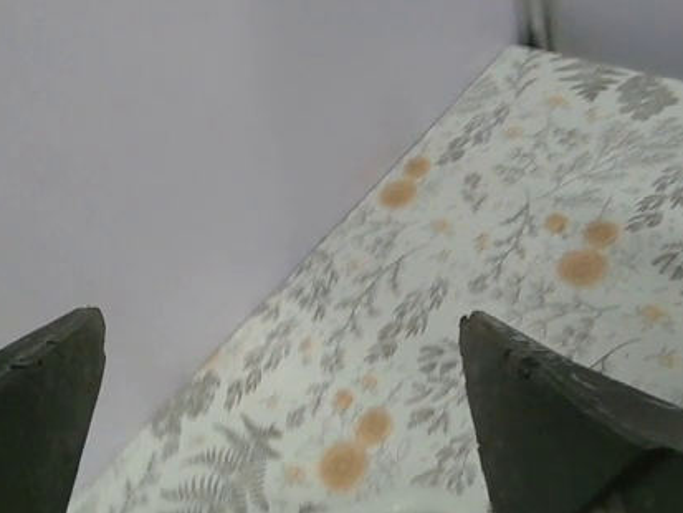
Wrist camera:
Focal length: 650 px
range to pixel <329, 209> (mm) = 671
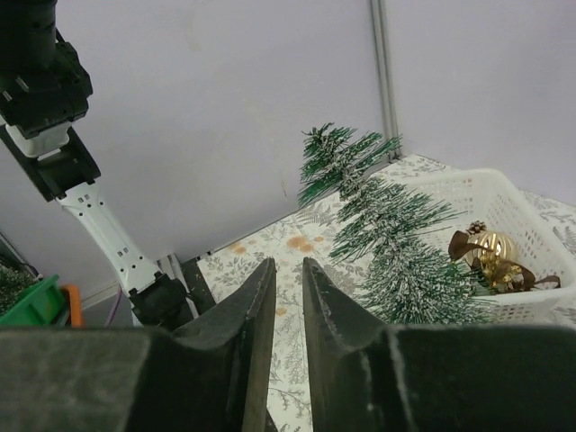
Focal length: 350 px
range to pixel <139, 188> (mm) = 837
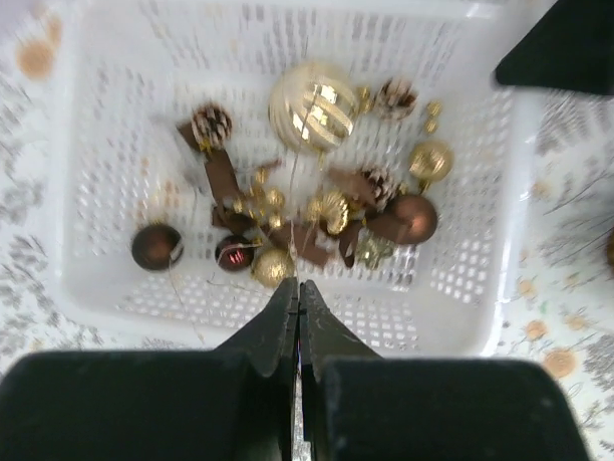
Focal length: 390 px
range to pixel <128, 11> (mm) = 293
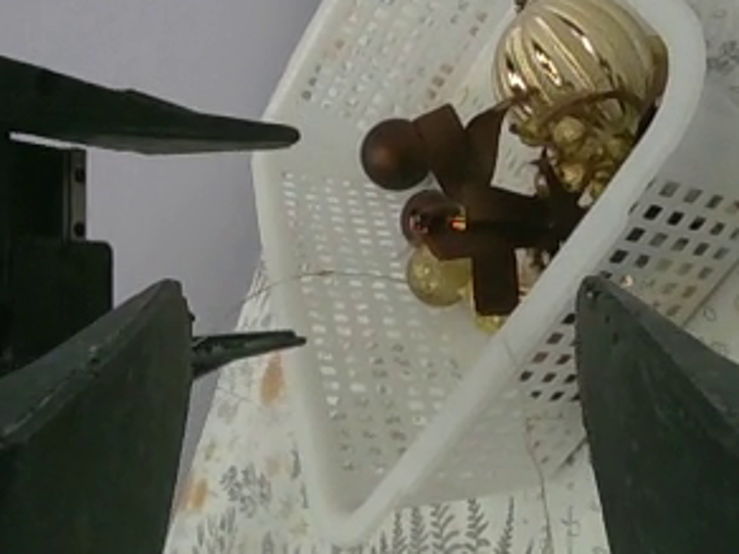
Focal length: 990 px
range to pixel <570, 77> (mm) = 433
